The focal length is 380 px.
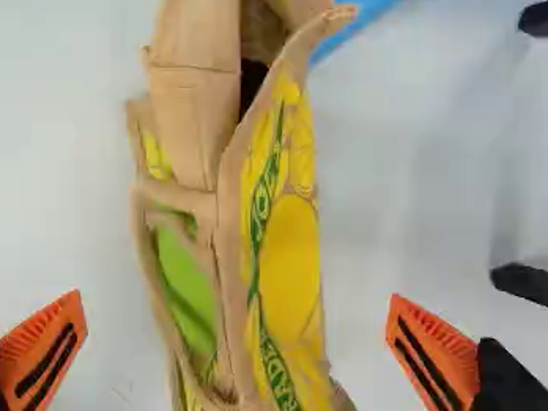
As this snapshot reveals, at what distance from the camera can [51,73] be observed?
450 millimetres

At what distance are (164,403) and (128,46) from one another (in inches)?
20.06

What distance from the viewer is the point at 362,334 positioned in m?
0.579

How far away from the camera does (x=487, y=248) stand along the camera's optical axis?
1.937 feet

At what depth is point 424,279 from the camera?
581 mm

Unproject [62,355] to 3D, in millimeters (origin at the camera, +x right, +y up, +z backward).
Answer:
(-87, -61, -143)

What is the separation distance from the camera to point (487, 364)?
13.2 cm

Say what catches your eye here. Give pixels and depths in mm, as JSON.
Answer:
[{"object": "bag", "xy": [306, 290], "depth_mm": 457}]

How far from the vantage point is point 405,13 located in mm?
513

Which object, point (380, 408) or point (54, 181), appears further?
point (380, 408)

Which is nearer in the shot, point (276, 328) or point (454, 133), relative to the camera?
point (276, 328)

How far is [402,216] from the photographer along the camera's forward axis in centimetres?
55.9

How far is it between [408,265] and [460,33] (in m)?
0.320

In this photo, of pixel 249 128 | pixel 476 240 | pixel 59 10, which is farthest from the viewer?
pixel 476 240

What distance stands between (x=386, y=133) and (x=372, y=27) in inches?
5.32

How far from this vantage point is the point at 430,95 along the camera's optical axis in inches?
21.15

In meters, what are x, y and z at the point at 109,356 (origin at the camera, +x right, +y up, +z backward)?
(-0.241, -0.222, -0.520)

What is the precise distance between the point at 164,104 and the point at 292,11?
96 mm
